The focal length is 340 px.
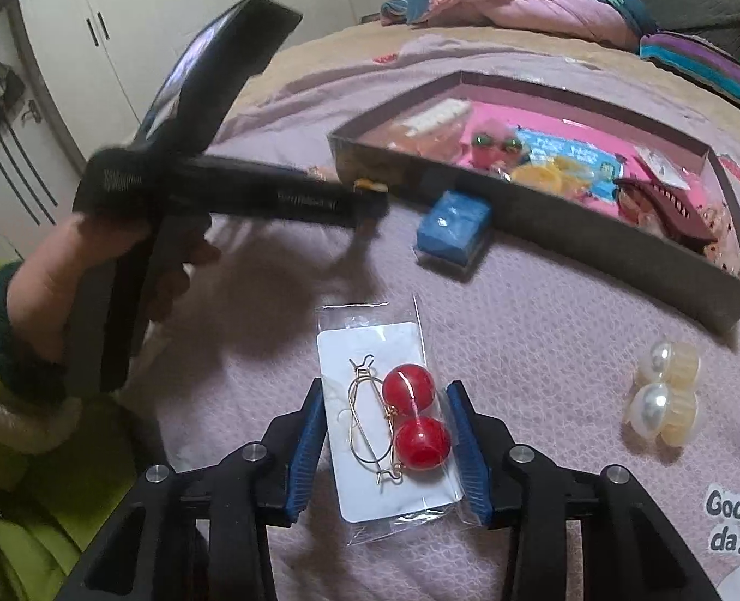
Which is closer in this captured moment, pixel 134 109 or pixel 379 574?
pixel 379 574

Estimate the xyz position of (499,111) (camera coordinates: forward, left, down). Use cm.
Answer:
(30.7, -13.9, -21.0)

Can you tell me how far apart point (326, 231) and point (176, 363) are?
0.419ft

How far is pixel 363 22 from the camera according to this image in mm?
1953

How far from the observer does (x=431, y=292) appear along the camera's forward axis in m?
0.171

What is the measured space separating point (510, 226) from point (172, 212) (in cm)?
17.3

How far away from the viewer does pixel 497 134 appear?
0.673 ft

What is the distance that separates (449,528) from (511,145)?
22.9 cm

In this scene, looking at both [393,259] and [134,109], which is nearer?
[393,259]

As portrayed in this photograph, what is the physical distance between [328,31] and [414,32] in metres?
1.701

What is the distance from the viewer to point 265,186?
0.407ft

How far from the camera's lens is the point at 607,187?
0.652 ft

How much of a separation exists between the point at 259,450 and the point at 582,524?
8.7cm

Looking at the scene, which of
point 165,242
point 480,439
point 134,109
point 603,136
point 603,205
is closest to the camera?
point 480,439

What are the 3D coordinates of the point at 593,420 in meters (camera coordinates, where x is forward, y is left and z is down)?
(0.112, -0.094, 0.051)

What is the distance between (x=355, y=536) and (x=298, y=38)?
2802 mm

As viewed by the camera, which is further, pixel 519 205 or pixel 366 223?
pixel 366 223

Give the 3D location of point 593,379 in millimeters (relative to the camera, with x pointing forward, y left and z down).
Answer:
(123, -100, 35)

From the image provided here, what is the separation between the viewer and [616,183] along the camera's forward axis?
0.182 meters

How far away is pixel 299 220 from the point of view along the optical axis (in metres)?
0.139

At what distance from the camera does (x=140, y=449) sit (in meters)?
0.148

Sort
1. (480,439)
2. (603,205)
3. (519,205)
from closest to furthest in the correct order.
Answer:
1. (480,439)
2. (519,205)
3. (603,205)

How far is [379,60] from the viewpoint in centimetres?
45.0
